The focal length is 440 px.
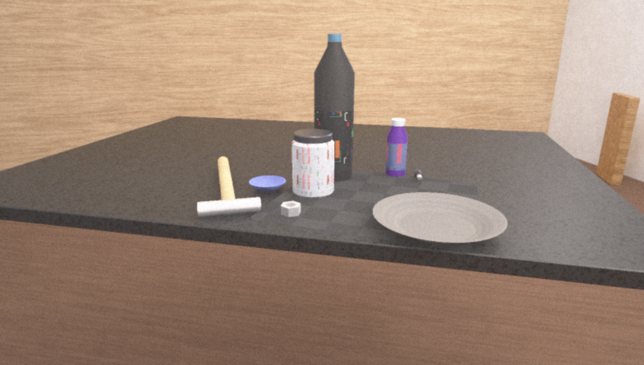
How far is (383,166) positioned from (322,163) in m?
0.291

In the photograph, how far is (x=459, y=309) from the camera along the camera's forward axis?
66.18 inches

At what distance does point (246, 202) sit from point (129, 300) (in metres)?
1.208

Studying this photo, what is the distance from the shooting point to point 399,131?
988 mm

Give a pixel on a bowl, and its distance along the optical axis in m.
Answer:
(267,182), 0.958 m

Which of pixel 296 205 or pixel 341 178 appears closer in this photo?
pixel 296 205

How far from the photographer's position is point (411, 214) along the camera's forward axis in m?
0.787

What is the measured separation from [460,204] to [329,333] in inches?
36.10

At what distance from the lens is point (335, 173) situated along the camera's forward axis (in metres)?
0.975

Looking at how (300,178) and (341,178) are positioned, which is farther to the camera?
(341,178)

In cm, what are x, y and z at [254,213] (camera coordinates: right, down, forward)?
(-12.4, 5.6, 80.4)

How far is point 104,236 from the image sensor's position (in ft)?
7.508

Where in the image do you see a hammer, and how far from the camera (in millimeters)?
(227, 197), 809 millimeters

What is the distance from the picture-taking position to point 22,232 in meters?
2.340

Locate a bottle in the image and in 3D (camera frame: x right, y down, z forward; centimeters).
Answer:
[396, 149], at (16.9, -7.4, 99.5)

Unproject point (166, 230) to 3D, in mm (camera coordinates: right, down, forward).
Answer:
(-270, 84, 767)

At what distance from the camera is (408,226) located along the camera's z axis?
0.740 m

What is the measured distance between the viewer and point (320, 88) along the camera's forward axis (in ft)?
3.047

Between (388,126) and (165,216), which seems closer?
(165,216)

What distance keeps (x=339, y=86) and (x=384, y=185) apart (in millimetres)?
232

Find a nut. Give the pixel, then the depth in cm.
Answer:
(290, 208), 78.2 cm
